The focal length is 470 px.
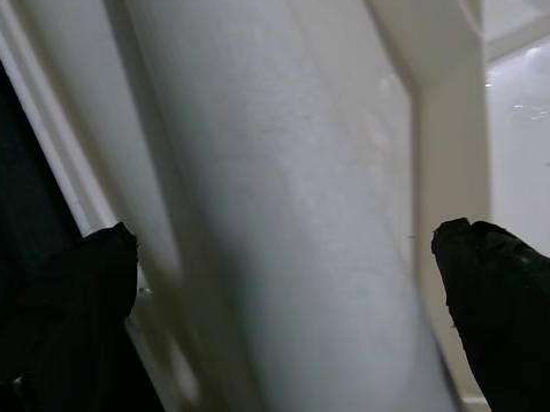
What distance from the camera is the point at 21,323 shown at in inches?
2.47

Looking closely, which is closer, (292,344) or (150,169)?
(292,344)

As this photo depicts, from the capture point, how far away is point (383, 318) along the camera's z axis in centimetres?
8.7

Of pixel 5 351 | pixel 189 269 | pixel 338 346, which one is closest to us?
pixel 5 351

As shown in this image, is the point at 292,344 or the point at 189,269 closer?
the point at 292,344

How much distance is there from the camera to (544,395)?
71mm

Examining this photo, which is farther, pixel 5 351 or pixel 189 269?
pixel 189 269

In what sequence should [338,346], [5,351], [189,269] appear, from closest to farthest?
[5,351] → [338,346] → [189,269]

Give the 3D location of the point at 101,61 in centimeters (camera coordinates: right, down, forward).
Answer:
(-4.5, -3.8, 11.8)

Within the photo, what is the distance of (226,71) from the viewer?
0.296 feet

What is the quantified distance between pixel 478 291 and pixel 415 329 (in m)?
0.013

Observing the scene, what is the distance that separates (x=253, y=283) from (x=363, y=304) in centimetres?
2.0

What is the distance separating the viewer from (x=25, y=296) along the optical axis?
68mm

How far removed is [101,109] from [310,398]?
8.6 cm

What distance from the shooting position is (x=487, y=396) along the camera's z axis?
0.085m

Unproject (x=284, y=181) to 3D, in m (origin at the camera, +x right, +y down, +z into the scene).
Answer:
(0.002, -0.004, 0.086)

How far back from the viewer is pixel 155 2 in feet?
0.309

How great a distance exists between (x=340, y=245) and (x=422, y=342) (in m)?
0.025

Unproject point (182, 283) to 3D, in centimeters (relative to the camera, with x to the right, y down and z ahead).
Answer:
(-2.2, 1.9, 11.3)

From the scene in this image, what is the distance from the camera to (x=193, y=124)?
0.302ft

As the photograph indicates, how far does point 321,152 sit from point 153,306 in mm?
55

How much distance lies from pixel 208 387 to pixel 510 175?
0.361ft

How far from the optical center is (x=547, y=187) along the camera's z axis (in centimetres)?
15.3
